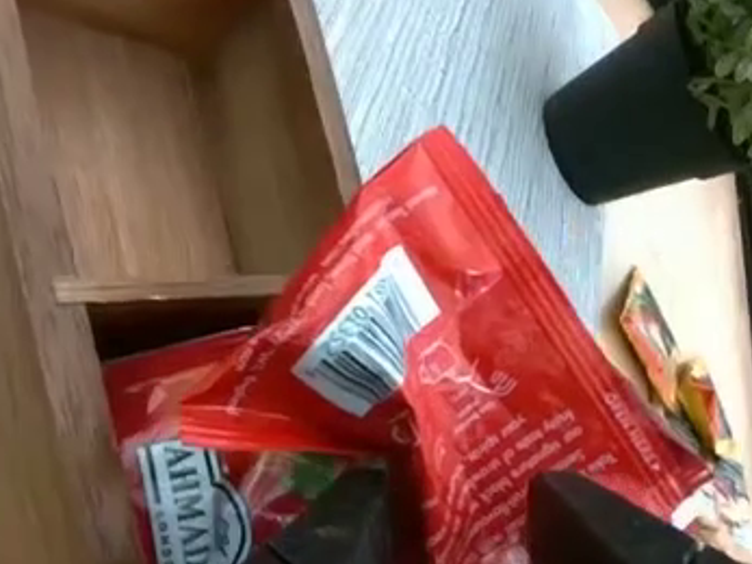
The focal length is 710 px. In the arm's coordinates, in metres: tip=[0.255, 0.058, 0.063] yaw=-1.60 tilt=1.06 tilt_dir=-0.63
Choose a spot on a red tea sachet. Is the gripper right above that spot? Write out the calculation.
Red tea sachet: at (451, 382)
Going straight down, the gripper lands at: (460, 482)
Gap right in the image ≈ -0.009 m
Gap up in the image ≈ 0.012 m
Image right, in the arm's axes = (cos(yaw), sin(yaw)) = (cos(-1.60), sin(-1.60)) = (-0.029, -1.000)
Image up, in the arm's axes = (-sin(yaw), cos(yaw)) = (1.000, -0.029)
Move = gap right * image right + gap up * image up = -0.009 * (-0.029, -1.000) + 0.012 * (1.000, -0.029) = (0.012, 0.009) m
Goal = tip + move = (0.255, 0.058) + (0.012, 0.009) = (0.267, 0.067) m
Length of the move = sqrt(0.012^2 + 0.009^2) = 0.015 m
Lined up (within 0.02 m)? 0.015 < 0.02, so yes
